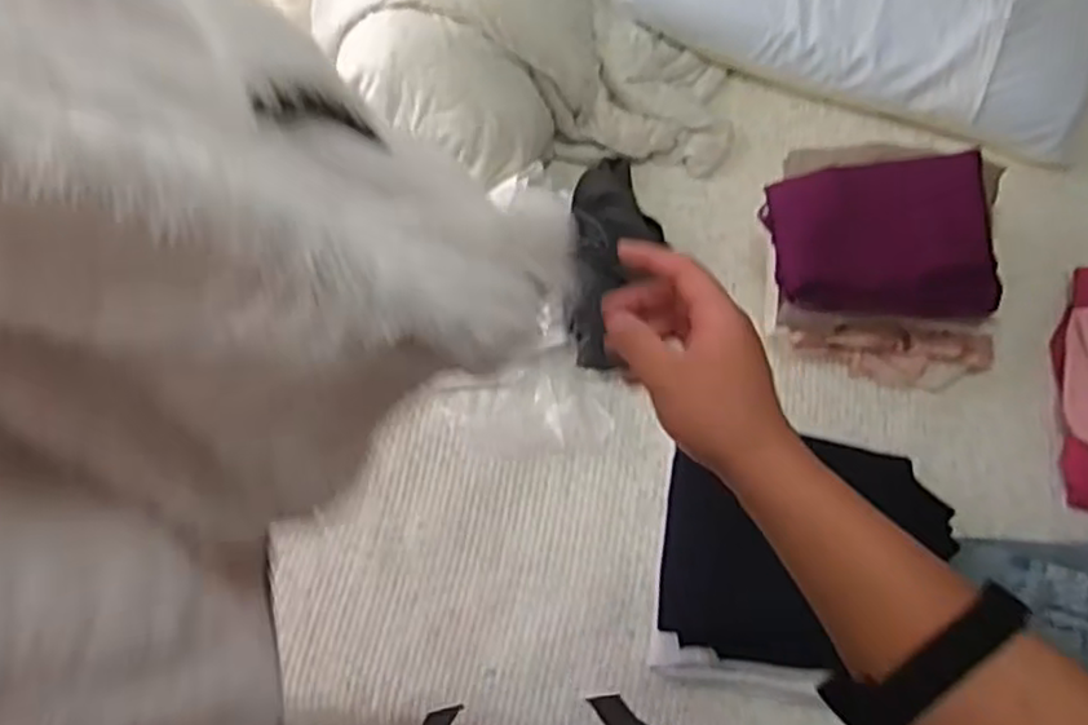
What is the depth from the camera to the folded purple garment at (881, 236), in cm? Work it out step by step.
Edge pixels: (760, 220), (991, 220)
Physical size across the view ≈ 26.2 cm
Size in the image = 991 - 760 = 231 px
Focal length ≈ 850 px
Depth = focal length * physical size / size in the image = 850 * 26.2 / 231 = 96.4 cm
